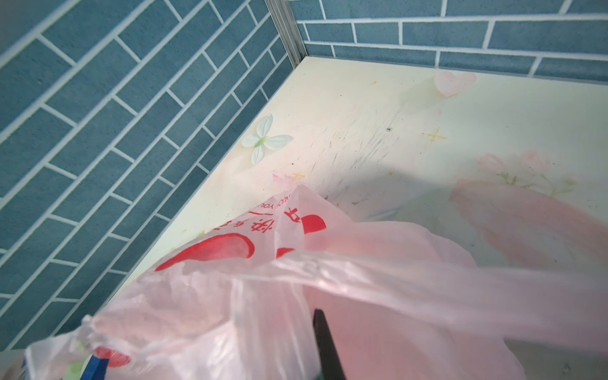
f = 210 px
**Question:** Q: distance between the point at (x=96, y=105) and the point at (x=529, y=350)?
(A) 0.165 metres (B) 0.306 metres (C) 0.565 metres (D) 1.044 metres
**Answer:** (C)

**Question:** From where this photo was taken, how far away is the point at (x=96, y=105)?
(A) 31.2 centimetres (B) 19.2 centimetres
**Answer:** (A)

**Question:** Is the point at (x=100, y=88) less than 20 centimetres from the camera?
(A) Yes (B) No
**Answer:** (B)

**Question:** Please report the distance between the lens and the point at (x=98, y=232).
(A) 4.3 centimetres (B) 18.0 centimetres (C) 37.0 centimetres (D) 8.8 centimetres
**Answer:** (C)

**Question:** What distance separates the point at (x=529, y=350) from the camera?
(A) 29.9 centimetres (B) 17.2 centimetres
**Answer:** (B)

